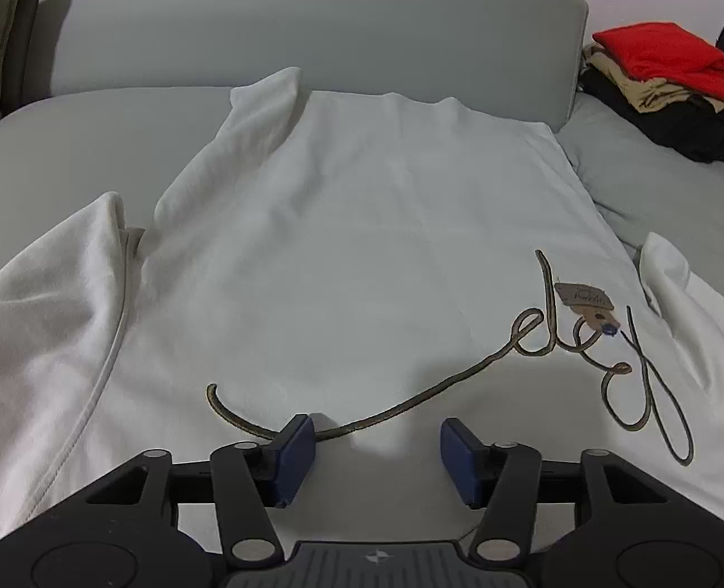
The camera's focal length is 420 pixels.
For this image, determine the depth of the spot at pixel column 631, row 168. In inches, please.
I'd say 15.8 in.
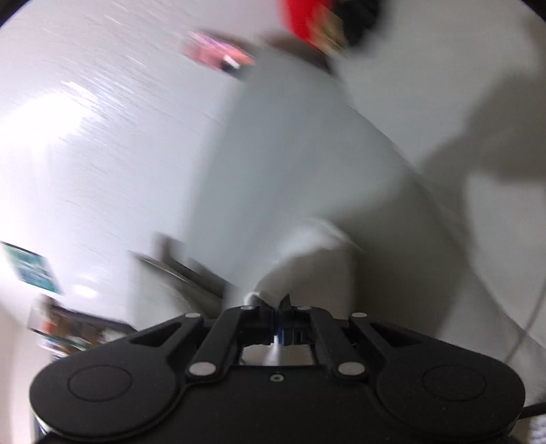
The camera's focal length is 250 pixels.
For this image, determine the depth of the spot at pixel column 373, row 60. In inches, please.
I'd say 12.5 in.
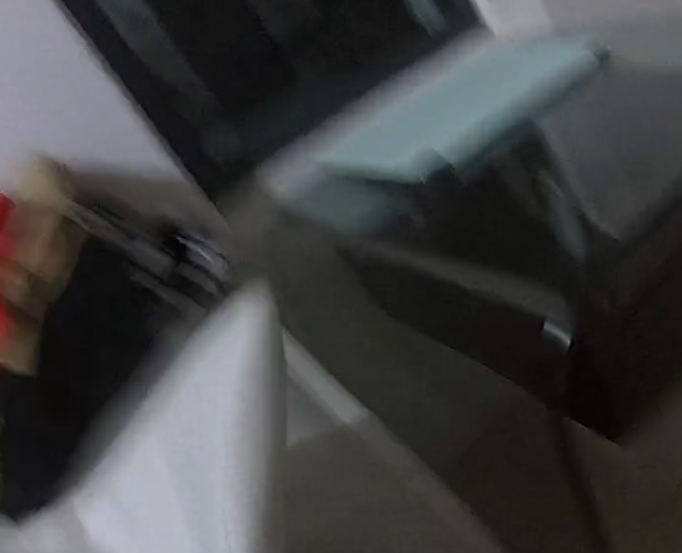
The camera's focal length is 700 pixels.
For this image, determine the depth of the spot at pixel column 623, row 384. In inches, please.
I'd say 15.8 in.
